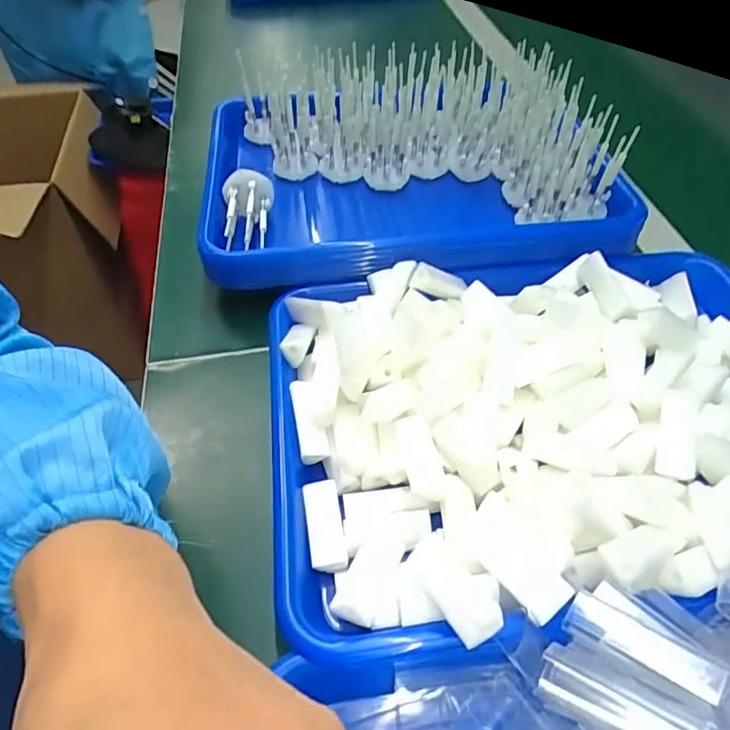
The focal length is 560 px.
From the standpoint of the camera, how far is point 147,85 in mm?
1219

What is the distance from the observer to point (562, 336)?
1.112 feet

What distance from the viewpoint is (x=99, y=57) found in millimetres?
1183

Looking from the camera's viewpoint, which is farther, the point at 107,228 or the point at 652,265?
the point at 107,228

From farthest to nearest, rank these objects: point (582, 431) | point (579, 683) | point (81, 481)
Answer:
point (582, 431) → point (579, 683) → point (81, 481)

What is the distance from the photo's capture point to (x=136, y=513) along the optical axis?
206 millimetres

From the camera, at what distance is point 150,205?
1029 mm

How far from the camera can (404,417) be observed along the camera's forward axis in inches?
12.17

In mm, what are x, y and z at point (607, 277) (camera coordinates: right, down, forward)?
(161, -58, 375)

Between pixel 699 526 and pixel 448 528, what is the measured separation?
0.121 meters

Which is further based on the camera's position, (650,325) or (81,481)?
(650,325)

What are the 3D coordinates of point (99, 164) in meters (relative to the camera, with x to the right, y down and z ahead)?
(-0.481, -0.362, 1.018)

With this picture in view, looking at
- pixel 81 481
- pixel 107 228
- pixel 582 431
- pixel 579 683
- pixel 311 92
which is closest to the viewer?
pixel 81 481

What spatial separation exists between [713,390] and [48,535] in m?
0.333

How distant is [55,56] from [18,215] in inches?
16.73

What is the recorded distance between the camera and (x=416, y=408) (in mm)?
312

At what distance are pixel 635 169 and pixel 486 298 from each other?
0.549 feet

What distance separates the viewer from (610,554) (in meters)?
0.237

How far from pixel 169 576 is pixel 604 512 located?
0.630 feet

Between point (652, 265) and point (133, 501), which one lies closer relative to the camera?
point (133, 501)

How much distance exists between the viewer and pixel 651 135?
40.7 centimetres

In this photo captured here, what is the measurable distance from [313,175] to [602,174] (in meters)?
0.229

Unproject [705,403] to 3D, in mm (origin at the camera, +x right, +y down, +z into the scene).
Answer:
(195, 22, 322)
